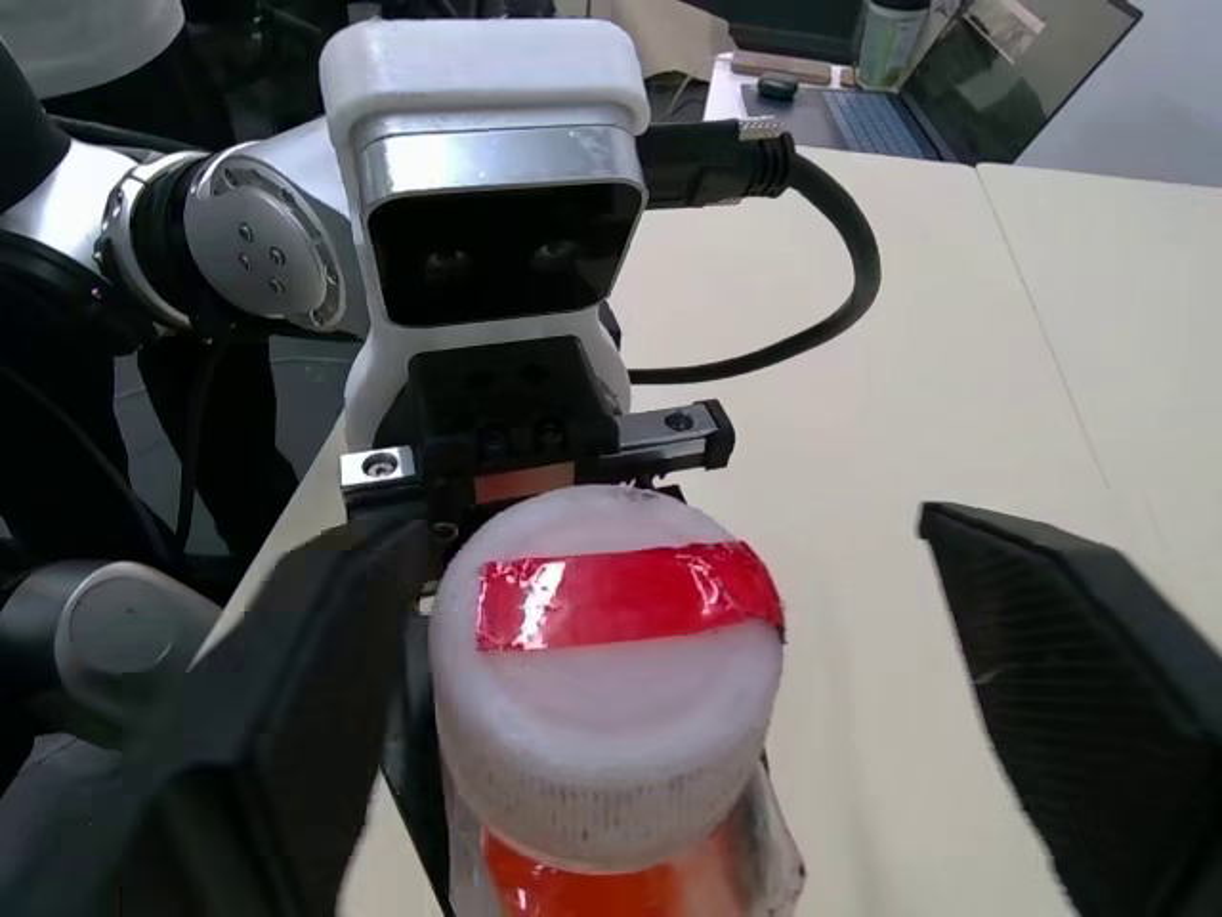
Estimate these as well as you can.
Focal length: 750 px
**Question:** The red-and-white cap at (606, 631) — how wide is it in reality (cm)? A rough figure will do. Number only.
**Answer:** 4

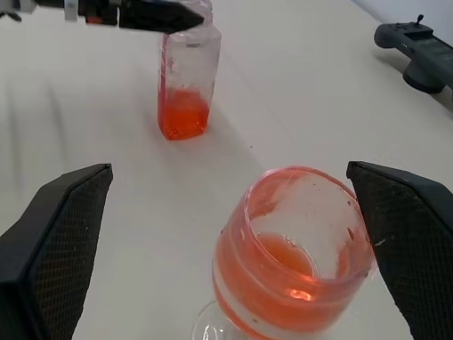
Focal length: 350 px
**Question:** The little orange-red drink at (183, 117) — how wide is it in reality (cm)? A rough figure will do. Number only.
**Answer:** 6

